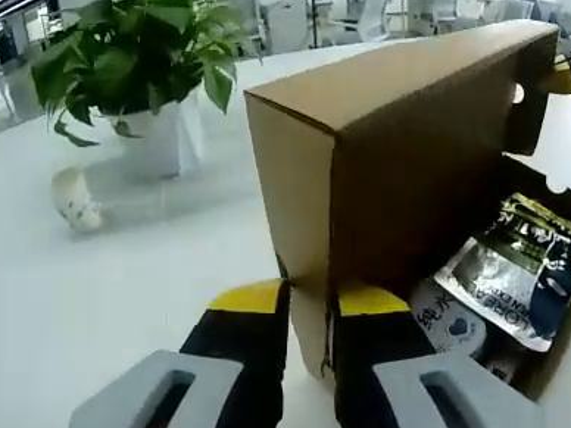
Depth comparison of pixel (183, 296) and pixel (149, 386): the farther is pixel (183, 296).
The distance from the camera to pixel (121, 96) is 0.33 m.
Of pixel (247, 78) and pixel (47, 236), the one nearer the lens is pixel (47, 236).
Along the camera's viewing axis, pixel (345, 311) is 0.09 m out.
